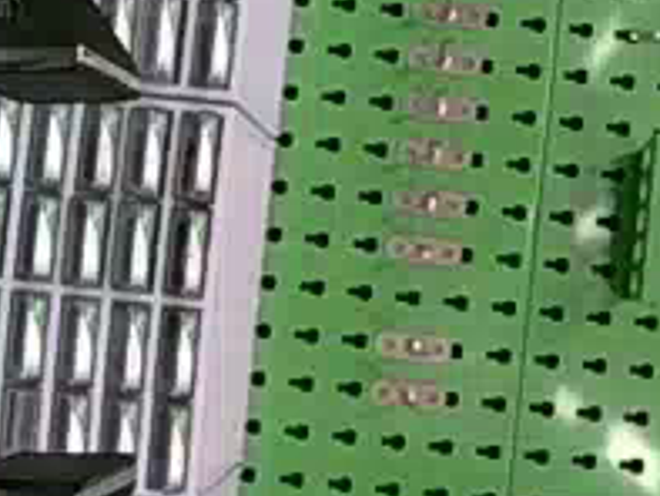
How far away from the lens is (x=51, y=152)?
25.29 inches

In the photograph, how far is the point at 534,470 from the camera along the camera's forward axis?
0.718 m

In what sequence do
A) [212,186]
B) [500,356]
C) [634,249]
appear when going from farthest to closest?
1. [500,356]
2. [634,249]
3. [212,186]

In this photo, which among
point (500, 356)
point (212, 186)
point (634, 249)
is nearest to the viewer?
point (212, 186)

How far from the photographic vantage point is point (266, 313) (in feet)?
2.530

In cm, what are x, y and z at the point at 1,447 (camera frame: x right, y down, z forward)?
(-26.6, 16.5, 63.9)

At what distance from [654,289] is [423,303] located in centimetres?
23.2

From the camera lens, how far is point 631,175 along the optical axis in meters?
0.719

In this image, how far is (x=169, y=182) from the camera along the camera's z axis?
62.5 cm

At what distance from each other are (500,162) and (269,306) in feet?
0.930

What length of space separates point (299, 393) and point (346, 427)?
60mm

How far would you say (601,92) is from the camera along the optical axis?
73.2cm

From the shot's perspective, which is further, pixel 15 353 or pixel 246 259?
pixel 246 259

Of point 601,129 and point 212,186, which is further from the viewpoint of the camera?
point 601,129

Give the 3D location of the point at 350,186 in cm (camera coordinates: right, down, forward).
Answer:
(2.4, -6.4, 76.6)

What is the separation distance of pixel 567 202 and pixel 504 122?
10.8 cm

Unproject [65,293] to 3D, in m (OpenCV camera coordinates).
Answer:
(-0.213, 0.038, 0.636)

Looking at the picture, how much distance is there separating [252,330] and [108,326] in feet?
0.540

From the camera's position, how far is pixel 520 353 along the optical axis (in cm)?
72.8

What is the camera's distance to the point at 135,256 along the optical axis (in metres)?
0.624

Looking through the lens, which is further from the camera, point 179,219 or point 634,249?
point 634,249

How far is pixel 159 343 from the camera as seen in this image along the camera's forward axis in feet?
2.049

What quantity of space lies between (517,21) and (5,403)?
0.600 m
